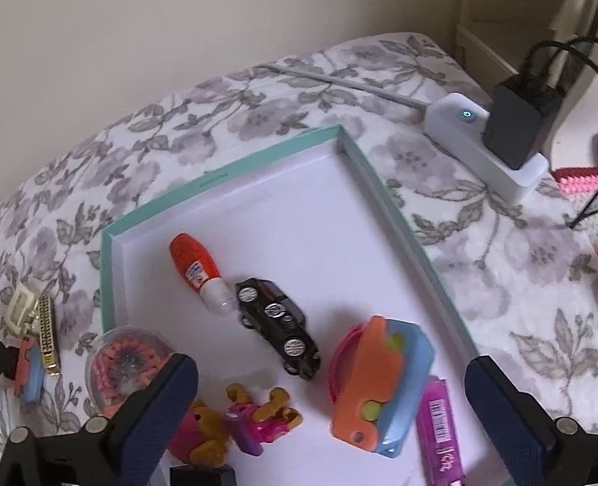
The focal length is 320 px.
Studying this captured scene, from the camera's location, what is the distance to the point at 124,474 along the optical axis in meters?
0.055

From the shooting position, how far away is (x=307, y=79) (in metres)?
0.349

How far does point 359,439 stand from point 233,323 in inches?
4.76

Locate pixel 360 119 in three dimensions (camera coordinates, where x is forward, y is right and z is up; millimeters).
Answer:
(298, 58, 122)

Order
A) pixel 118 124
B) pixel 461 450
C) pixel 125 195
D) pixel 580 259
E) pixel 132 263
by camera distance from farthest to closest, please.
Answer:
pixel 118 124, pixel 125 195, pixel 132 263, pixel 580 259, pixel 461 450

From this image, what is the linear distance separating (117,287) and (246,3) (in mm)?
364

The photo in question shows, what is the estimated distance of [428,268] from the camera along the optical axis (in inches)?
7.50

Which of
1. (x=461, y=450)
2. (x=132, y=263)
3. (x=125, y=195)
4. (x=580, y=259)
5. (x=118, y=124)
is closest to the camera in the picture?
(x=461, y=450)

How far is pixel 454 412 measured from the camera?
0.536 feet

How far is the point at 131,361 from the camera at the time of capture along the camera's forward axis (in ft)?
0.588

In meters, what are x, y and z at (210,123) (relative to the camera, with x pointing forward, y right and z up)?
(0.339, -0.102, 0.134)

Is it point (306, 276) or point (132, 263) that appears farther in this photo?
point (132, 263)

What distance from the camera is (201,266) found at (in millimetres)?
224

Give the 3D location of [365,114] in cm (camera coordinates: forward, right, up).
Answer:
(30.0, 6.4, 13.0)

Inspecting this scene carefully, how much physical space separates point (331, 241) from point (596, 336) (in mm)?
225

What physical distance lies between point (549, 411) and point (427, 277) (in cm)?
13.3

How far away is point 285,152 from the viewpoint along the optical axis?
26.6cm

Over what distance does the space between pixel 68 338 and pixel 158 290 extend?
122 millimetres

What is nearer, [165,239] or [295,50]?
[165,239]

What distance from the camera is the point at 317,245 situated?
0.781 feet

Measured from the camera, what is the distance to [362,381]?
0.149 metres

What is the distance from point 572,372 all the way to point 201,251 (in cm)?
28.8

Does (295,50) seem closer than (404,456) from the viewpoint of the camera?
No
